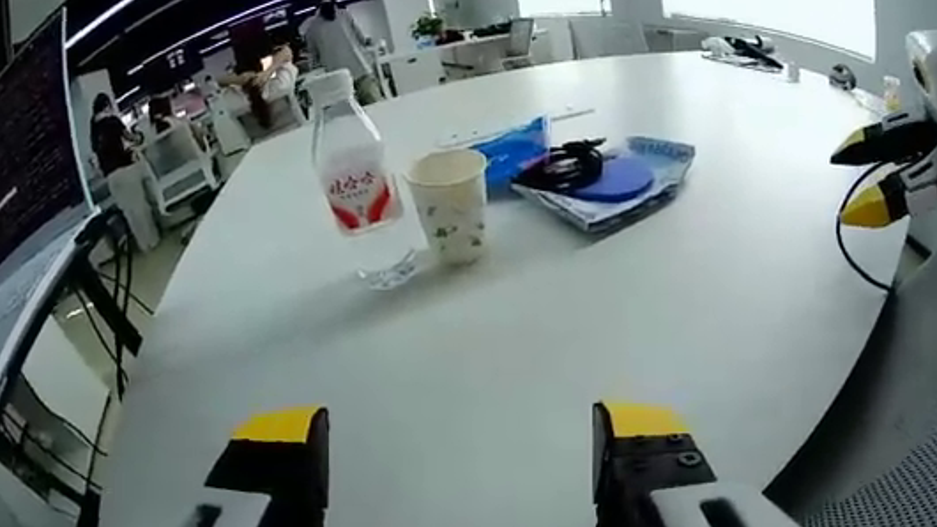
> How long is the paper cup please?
Maybe 3.8in.
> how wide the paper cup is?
roughly 2.1in
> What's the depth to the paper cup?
Close to 11.0in.
